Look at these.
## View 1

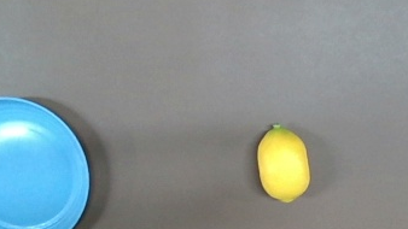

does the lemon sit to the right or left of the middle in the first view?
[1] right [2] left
1
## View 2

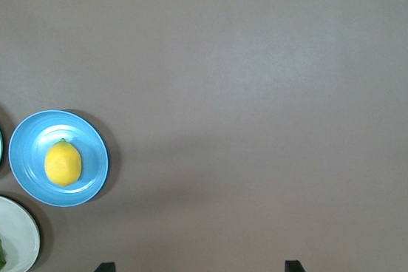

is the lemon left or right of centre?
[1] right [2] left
2
